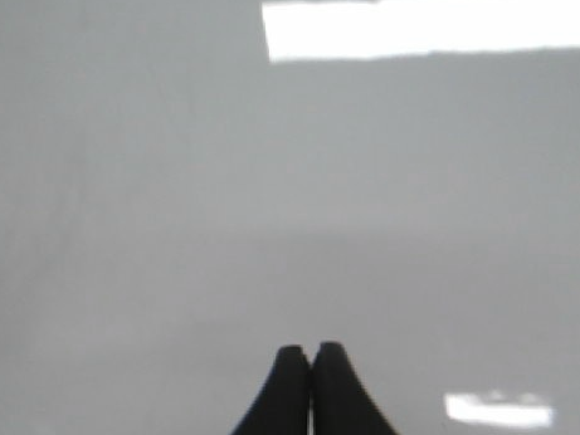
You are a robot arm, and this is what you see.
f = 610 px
Q: Find the distance between pixel 357,161 and the camera.
A: 19.6 cm
Q: What depth would a depth sensor at the camera report for pixel 49,302?
A: 20.2 cm
Q: Estimate the camera's range to pixel 512,225.
A: 18.5 cm
Q: Pixel 500,180 is how far from the camera?
A: 18.7 cm
Q: What's the z-distance of pixel 344,210 from the camera?
A: 19.3 cm
Q: Depth estimate for pixel 287,318, please.
A: 19.0 cm
Q: Please report the distance between the lens and pixel 557,288.
A: 18.0 cm
